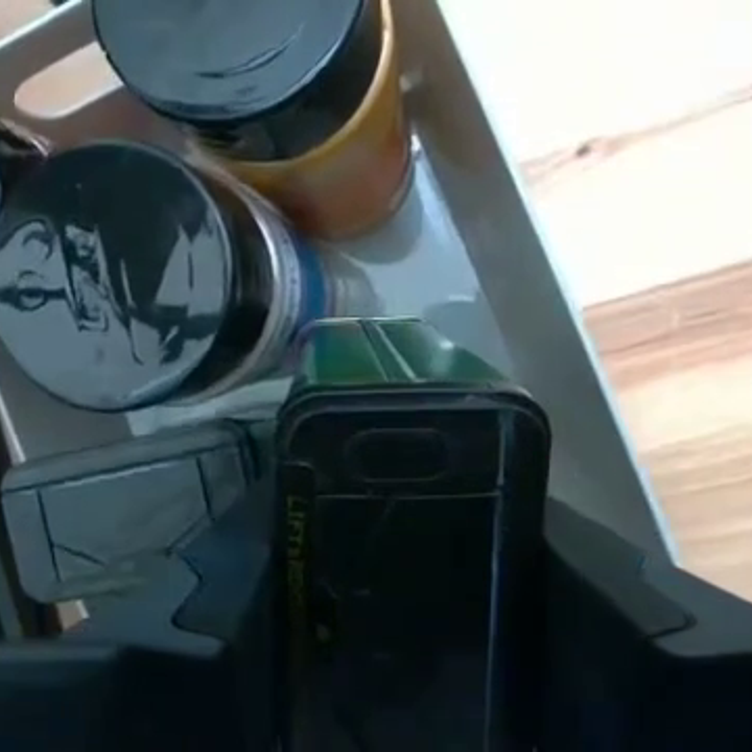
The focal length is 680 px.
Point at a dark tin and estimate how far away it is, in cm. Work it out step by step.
Pixel: (253, 69)
Endpoints: (124, 80), (370, 80)
Span in the image = 370 - 124 = 246 px
True span ≈ 4.1 cm
Depth = focal length · true span / span in the image = 680 · 4.1 / 246 = 11.3 cm
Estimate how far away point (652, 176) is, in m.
0.198
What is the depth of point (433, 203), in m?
0.209
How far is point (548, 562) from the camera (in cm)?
7.5
